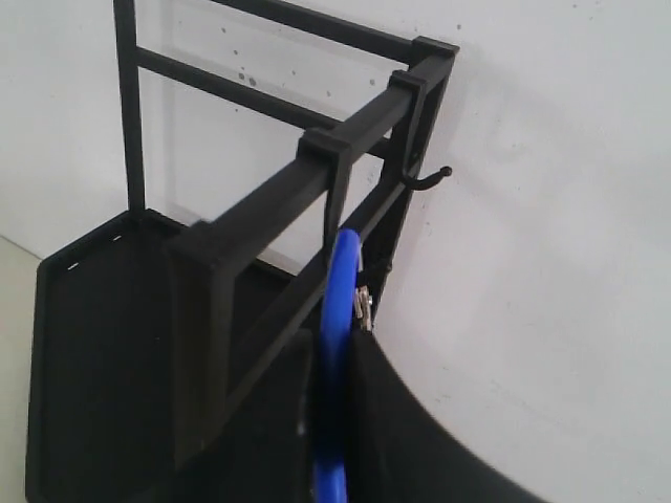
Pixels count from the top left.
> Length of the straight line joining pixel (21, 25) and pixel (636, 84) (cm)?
47.3 cm
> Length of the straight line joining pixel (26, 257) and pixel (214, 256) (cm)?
64.5 cm
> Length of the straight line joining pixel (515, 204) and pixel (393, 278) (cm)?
11.1 cm
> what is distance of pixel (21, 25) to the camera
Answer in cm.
44.9 cm
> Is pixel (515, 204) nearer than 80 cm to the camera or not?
yes
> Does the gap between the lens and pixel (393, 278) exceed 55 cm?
no
